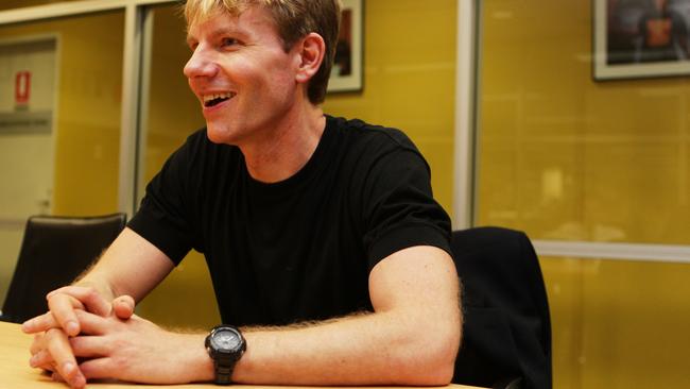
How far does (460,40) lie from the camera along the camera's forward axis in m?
3.36

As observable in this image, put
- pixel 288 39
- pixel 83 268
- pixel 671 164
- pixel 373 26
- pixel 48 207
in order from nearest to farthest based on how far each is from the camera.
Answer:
pixel 288 39 < pixel 83 268 < pixel 671 164 < pixel 373 26 < pixel 48 207

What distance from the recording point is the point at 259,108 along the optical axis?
1.61 m

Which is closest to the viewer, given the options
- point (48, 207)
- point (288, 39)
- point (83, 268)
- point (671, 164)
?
point (288, 39)

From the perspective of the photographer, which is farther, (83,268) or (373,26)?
(373,26)

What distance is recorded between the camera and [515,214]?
10.9ft

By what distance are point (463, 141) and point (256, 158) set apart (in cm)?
178

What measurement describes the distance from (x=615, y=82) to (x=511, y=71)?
0.43 m

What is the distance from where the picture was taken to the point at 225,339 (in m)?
1.17

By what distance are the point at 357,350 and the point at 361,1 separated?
2.75 metres

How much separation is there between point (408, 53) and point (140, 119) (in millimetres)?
1553

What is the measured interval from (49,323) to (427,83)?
2507mm

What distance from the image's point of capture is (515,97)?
11.0 feet

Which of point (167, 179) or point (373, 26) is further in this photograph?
point (373, 26)

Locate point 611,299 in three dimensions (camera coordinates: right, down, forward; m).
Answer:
(1.07, 0.42, 3.15)

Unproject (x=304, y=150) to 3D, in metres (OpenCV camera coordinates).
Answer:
(-0.09, -0.09, 1.69)

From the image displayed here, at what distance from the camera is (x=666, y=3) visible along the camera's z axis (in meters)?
3.10

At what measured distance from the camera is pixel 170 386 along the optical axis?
1140 mm

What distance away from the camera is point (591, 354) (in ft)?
10.4

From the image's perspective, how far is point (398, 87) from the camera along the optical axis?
11.8 feet

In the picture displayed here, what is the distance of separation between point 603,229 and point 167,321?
7.45 feet

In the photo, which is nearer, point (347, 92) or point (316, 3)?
point (316, 3)

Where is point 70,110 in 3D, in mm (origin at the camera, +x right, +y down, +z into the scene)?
(-1601, -493, 4586)
